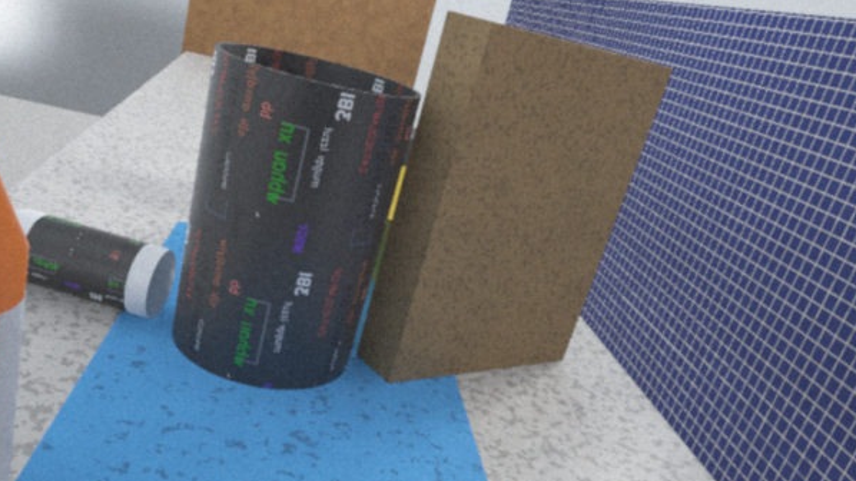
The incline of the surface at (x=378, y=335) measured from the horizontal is 90°.
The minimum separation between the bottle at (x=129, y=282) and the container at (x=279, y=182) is 0.013 m.
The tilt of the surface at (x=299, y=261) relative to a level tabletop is 89°.
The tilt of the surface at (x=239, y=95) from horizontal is 90°.
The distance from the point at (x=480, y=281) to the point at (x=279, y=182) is 0.175 m.
